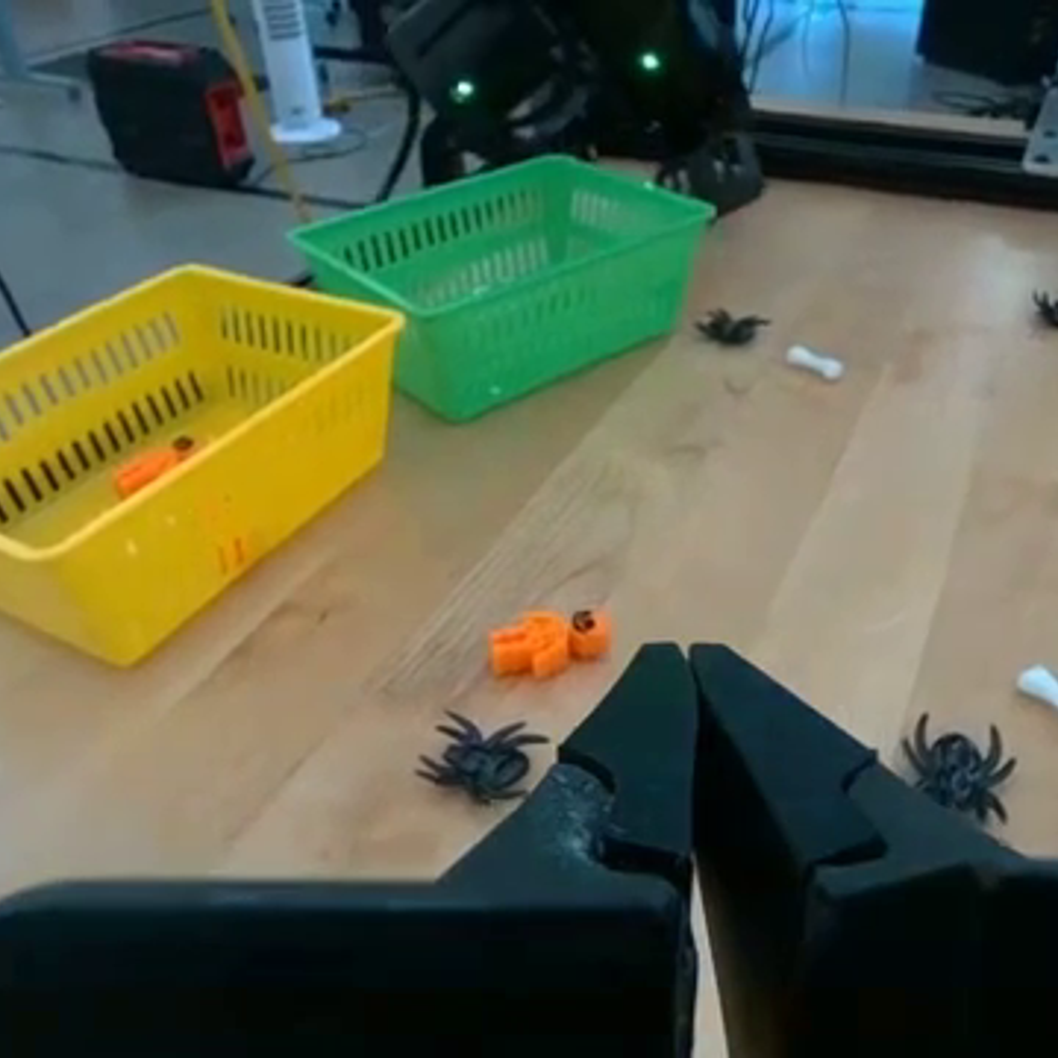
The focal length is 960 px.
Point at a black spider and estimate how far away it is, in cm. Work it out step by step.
Pixel: (959, 774)
Edges: (908, 760), (1007, 777)
Size in the image = √((1007 − 908)² + (777 − 760)²) = 100 px
Physical size ≈ 2.4 cm
Depth = focal length × physical size / size in the image = 960 × 2.4 / 100 = 23.0 cm
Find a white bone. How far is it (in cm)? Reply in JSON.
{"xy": [1041, 689], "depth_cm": 25.8}
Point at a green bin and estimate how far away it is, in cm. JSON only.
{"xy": [548, 312], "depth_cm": 37.2}
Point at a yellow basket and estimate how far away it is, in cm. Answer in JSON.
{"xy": [233, 362], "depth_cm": 37.8}
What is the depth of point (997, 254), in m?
0.495
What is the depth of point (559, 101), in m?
0.500
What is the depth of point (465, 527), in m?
0.328
